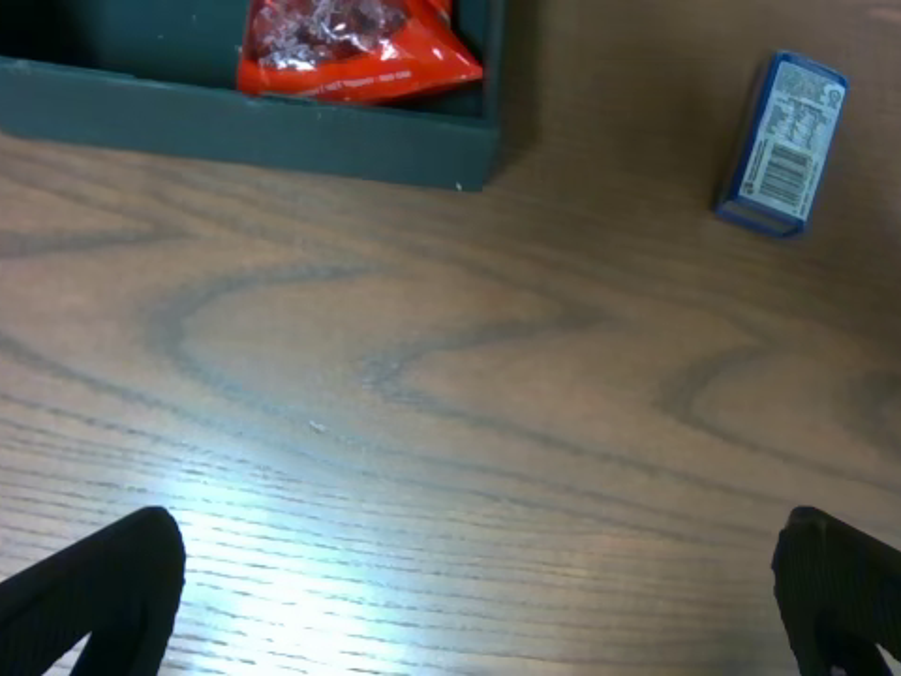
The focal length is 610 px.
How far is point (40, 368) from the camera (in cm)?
26.0
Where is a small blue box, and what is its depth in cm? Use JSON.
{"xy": [768, 196], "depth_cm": 27.4}
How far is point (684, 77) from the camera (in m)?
0.297
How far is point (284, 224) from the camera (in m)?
0.274
